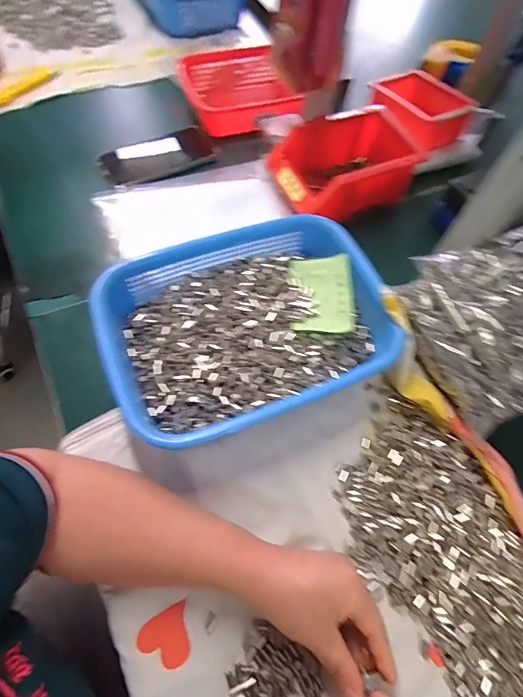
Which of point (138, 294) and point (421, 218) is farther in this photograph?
point (421, 218)

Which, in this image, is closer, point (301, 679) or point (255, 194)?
point (301, 679)

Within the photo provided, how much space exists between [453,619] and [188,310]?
37.7 cm

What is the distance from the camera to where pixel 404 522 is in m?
0.360

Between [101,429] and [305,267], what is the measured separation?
0.930 feet

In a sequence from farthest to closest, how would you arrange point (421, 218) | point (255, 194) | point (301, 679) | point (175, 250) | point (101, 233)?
point (421, 218) → point (255, 194) → point (101, 233) → point (175, 250) → point (301, 679)

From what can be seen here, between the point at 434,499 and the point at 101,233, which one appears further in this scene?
the point at 101,233

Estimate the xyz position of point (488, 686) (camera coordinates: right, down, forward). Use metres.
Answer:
(0.186, 0.278, 0.310)

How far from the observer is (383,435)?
404 mm

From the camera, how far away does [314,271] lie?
44.0cm

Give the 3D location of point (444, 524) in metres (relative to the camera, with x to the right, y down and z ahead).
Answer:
(0.172, 0.166, 0.355)

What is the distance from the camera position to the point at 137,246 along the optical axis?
19.24 inches

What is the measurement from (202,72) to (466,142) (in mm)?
443

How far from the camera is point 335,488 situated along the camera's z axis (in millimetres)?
379

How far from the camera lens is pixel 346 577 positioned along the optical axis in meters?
0.291

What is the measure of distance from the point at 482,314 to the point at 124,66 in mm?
731

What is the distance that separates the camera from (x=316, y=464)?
0.388 meters

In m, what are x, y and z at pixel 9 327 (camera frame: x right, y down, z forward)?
(-0.776, -0.063, 1.158)

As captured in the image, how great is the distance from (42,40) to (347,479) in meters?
0.947

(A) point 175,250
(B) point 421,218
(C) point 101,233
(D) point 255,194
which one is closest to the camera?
(A) point 175,250

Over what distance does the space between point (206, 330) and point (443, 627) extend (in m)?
0.346

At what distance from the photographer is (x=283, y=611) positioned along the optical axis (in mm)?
282

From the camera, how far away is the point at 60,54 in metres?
0.680
